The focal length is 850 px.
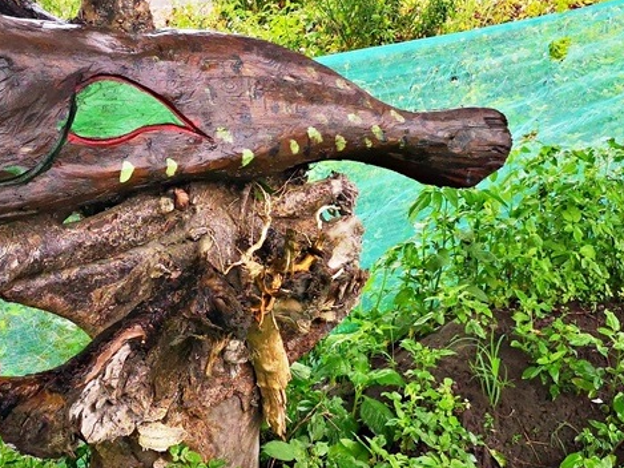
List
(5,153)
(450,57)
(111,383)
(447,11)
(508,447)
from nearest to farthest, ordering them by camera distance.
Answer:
1. (5,153)
2. (111,383)
3. (508,447)
4. (450,57)
5. (447,11)

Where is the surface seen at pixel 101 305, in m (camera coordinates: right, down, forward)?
(-0.43, 0.15, 1.79)

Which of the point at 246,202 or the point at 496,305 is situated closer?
the point at 246,202

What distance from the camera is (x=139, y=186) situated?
173 cm

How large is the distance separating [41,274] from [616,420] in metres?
1.79

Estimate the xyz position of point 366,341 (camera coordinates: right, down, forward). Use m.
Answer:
(0.17, 0.33, 2.63)

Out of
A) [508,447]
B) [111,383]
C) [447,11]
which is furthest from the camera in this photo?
[447,11]

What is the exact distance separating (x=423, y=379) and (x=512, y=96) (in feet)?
5.40

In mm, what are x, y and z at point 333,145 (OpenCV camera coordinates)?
(50, -201, 1941)

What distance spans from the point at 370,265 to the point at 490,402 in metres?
0.91

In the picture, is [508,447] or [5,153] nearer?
[5,153]

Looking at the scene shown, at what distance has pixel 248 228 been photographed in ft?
6.22

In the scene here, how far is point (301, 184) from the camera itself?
1985 mm

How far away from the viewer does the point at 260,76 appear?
5.98 ft

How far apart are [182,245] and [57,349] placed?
113cm

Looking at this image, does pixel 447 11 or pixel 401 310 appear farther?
pixel 447 11

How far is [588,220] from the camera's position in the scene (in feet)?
10.1

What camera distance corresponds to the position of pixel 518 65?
11.8ft

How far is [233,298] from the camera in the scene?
1854 mm

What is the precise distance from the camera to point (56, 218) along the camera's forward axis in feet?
5.58

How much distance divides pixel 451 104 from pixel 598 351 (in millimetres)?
1213

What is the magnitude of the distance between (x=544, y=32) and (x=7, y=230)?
2667mm

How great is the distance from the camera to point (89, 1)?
1768 millimetres
